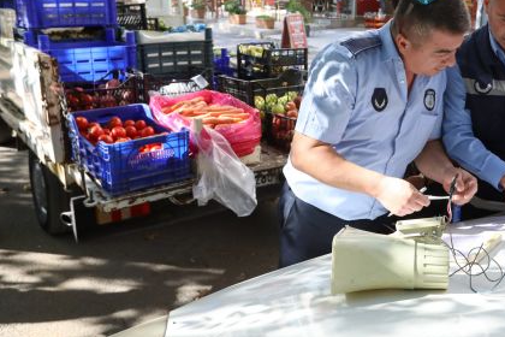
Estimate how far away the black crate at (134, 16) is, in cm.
604.7
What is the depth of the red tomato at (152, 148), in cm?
346.2
